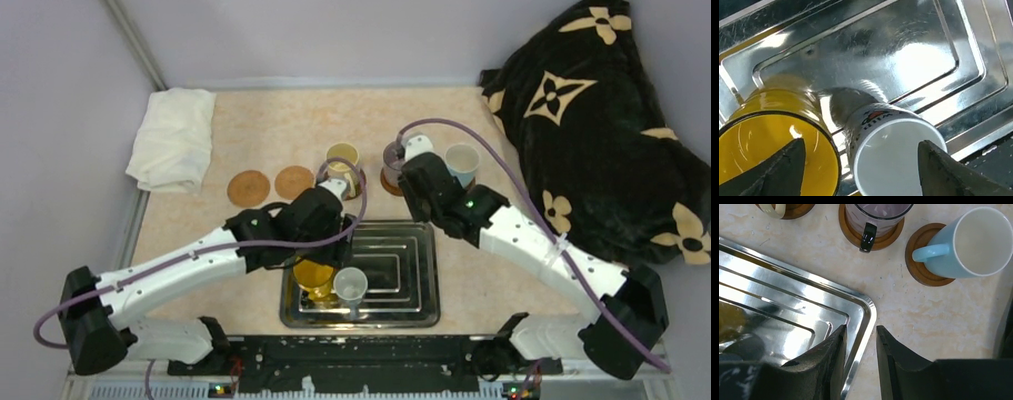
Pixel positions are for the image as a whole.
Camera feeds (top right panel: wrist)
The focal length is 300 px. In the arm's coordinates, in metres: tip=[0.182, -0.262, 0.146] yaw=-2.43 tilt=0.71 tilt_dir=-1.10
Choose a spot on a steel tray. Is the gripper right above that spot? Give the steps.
Steel tray: at (994, 40)
Where the gripper would land: (834, 104)
Offset right in the picture ≈ 0.159 m
Offset up in the picture ≈ 0.057 m
Picture right, in the arm's axes = (cos(yaw), sin(yaw)) = (cos(-2.43), sin(-2.43)) = (-0.757, -0.653)
Picture up, in the arm's axes = (-sin(yaw), cos(yaw)) = (0.653, -0.757)
Move = offset right × picture right + offset up × picture up = 0.159 × (-0.757, -0.653) + 0.057 × (0.653, -0.757) = (-0.083, -0.147) m
Goal = tip + move = (0.182, -0.262) + (-0.083, -0.147) = (0.099, -0.409) m
Distance to move = √((-0.083)² + (-0.147)²) = 0.169 m
Lined up (within 0.02 m)? 0.169 ≥ 0.02, so no
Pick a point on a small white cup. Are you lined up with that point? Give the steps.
Small white cup: at (890, 163)
Where the gripper would land: (834, 104)
Offset right in the picture ≈ 0.031 m
Offset up in the picture ≈ -0.031 m
Picture right, in the arm's axes = (cos(yaw), sin(yaw)) = (cos(-2.43), sin(-2.43)) = (-0.757, -0.653)
Picture up, in the arm's axes = (-sin(yaw), cos(yaw)) = (0.653, -0.757)
Move = offset right × picture right + offset up × picture up = 0.031 × (-0.757, -0.653) + (-0.031) × (0.653, -0.757) = (-0.044, 0.003) m
Goal = tip + move = (0.182, -0.262) + (-0.044, 0.003) = (0.138, -0.259) m
Distance to move = √((-0.044)² + 0.003²) = 0.044 m
Lined up (within 0.02 m)? 0.044 ≥ 0.02, so no
